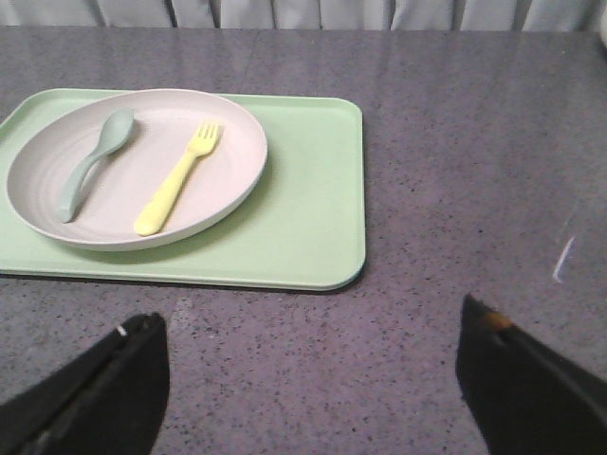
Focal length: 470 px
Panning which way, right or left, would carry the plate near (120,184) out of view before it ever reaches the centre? right
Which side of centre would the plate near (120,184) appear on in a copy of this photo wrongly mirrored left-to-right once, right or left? right
